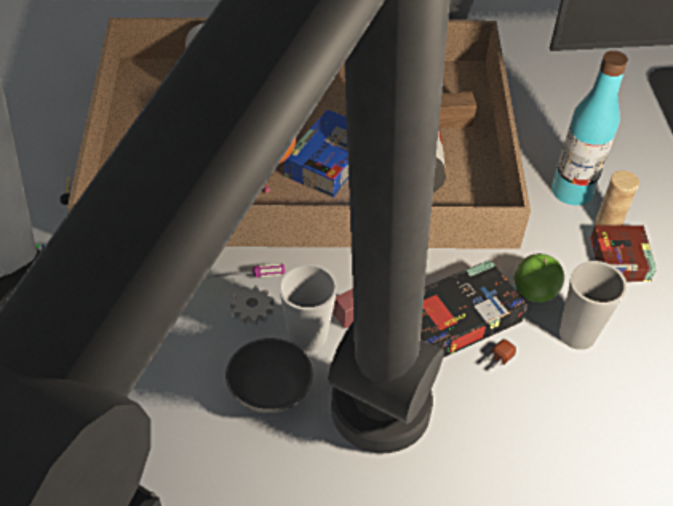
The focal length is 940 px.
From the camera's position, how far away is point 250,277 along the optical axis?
1.245 meters

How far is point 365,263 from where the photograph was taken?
2.711 feet

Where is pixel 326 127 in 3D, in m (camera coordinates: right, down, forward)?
(-0.014, -0.180, 1.377)

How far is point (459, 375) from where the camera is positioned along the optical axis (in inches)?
45.45

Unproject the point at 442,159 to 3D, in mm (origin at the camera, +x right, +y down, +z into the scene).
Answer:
(146, -129, 1321)

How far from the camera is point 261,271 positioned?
1233mm

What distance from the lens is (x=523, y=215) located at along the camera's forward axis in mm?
1239

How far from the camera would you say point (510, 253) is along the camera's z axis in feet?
4.214

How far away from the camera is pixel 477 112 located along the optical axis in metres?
1.463

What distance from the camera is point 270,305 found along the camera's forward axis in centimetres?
120.1

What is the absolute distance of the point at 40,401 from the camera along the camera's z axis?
0.376m
